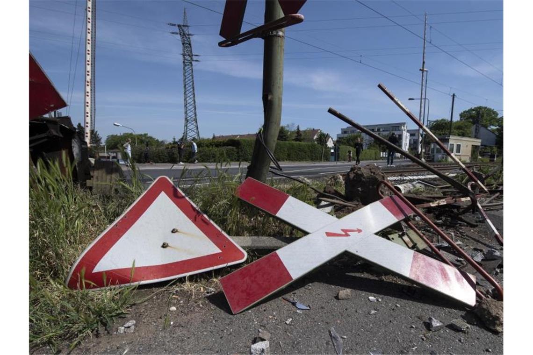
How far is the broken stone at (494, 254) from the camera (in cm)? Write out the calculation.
Edge pixels: (484, 254), (503, 254)
Physical span ≈ 20.1 cm
Span in the image = 503 - 484 = 19 px
Focal length ≈ 310 px
Distance = focal length · physical span / span in the image = 310 · 20.1 / 19 = 327.9 cm
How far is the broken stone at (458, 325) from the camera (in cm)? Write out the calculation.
Edge pixels: (450, 321), (467, 330)
Physical span ≈ 12.0 cm
Span in the image = √((467 - 450)² + (330 - 321)²) = 19 px
Distance = focal length · physical span / span in the image = 310 · 12.0 / 19 = 195.8 cm
